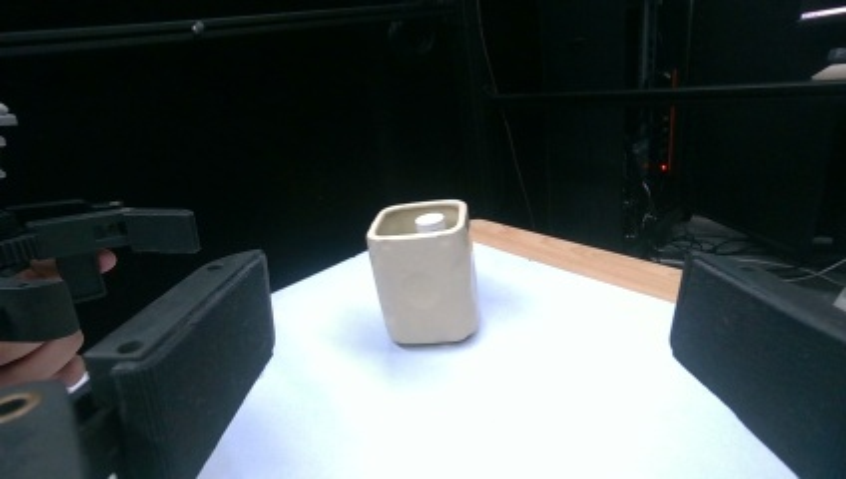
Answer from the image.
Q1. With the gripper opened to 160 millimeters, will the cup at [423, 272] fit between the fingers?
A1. Yes

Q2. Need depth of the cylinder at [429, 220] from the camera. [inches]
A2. 15 inches

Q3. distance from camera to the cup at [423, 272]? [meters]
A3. 0.35 meters

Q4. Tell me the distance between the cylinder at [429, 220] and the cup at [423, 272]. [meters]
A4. 0.06 meters

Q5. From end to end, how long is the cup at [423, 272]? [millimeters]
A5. 133 millimeters

